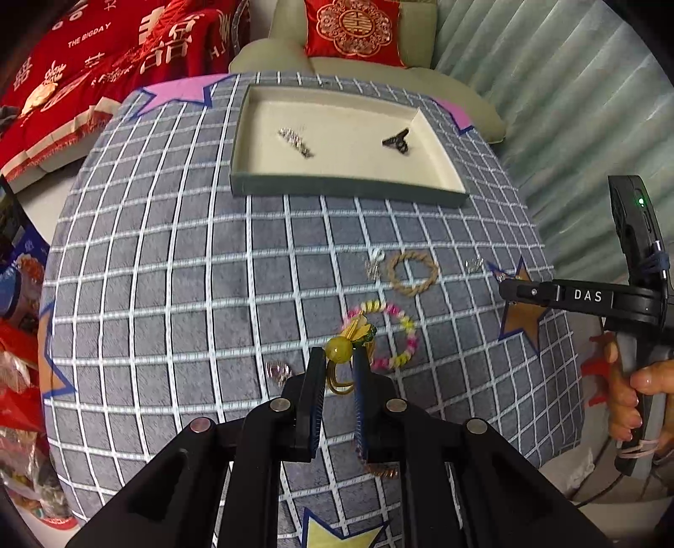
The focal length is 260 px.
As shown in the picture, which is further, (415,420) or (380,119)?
(380,119)

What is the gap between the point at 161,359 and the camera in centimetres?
17.3

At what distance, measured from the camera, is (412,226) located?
288 mm

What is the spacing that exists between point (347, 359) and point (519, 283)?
0.163 metres

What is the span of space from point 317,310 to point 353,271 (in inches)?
2.07

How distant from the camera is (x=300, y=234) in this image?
0.808ft

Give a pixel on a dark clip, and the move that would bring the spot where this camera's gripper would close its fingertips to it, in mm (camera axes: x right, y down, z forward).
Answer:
(397,141), offset (80, -239, 186)

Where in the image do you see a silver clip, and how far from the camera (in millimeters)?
(296, 142), 285 millimeters

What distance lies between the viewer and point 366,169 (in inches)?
11.79

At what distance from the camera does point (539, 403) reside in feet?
0.830

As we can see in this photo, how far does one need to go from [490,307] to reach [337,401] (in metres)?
0.213

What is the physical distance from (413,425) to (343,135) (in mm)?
354

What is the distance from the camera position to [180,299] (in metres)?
0.195

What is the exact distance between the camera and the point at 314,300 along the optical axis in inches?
8.89

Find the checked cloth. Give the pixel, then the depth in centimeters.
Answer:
(169,274), 19.8 centimeters

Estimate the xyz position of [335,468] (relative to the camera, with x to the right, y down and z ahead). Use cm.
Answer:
(-0.4, 14.9, 17.9)

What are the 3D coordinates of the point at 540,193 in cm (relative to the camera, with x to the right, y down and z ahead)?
(69.9, -33.3, 66.4)

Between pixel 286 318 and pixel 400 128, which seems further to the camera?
pixel 400 128

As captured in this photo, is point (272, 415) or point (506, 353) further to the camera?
point (506, 353)

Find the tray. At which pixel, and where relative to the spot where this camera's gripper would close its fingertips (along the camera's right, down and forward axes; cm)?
[350,186], offset (1.1, -14.2, 12.8)

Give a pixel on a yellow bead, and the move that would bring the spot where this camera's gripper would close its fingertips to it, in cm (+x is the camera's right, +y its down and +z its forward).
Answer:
(338, 351), offset (0.0, -0.5, -1.1)

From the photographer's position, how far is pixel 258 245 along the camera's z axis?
0.230 meters
